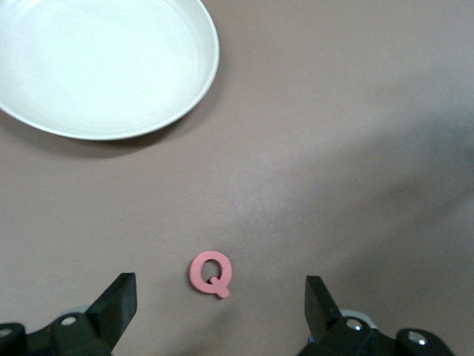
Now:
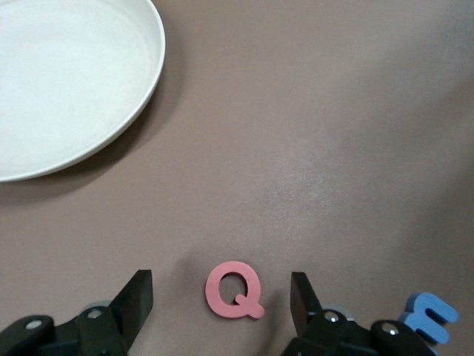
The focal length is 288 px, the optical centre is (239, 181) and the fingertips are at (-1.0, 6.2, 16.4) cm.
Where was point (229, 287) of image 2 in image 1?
[208, 270]
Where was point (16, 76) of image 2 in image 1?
[82, 45]
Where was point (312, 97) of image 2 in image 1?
[310, 146]
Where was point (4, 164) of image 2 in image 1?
[57, 116]
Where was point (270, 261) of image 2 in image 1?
[243, 260]
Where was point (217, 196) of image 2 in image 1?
[217, 200]
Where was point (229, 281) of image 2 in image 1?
[209, 265]
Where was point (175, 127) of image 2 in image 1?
[202, 134]
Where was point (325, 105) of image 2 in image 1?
[318, 156]
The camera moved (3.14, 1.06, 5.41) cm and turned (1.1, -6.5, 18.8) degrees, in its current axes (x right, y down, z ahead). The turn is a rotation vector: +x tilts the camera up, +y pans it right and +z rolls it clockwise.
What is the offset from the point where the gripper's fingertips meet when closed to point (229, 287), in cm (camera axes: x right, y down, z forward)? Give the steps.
In image 1: (208, 270)
Lens distortion: small
With the camera's turn undone = (208, 270) rotated by (-1.1, 6.5, -18.8) degrees = (271, 276)
Parallax in x = 271 − 229 = 42 px
Pixels from centre = 271 − 239 = 32 px
Depth = (focal length × move right − pixels from centre × move ahead) / parallax = (288 × 3.14 − 32 × 5.41) / 42 = (904.32 − 173.12) / 42 = 731.2 / 42 = 17.4 cm
Right of the camera = (x − centre x) × depth / focal length = (229 − 239) × 17.4 / 288 = -0.6 cm
Down from the camera = (y − centre y) × depth / focal length = (287 − 181) × 17.4 / 288 = 6.4 cm
Offset = (right, down, depth) − fingertips = (-0.6, 6.4, 17.4) − (-1.0, 6.2, 16.4) = (0.4, 0.2, 1.0) cm
Between the fingers? maybe
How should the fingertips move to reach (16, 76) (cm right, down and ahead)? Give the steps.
In image 1: (82, 45)
Lens distortion: small
With the camera's turn undone = (82, 45) rotated by (-1.1, 6.5, -18.8) degrees = (91, 108)
Parallax in x = 91 − 16 = 75 px
Pixels from centre = 91 − 239 = -148 px
Depth = (focal length × move right − pixels from centre × move ahead) / parallax = (288 × 3.14 − (-148) × 5.41) / 75 = (904.32 − (-800.68)) / 75 = 1705 / 75 = 22.7 cm
Right of the camera = (x − centre x) × depth / focal length = (16 − 239) × 22.7 / 288 = -17.6 cm
Down from the camera = (y − centre y) × depth / focal length = (76 − 181) × 22.7 / 288 = -8.3 cm
Offset = (right, down, depth) − fingertips = (-17.6, -8.3, 22.7) − (-1.0, 6.2, 16.4) = (-16.6, -14.5, 6.3) cm
Between the fingers? no
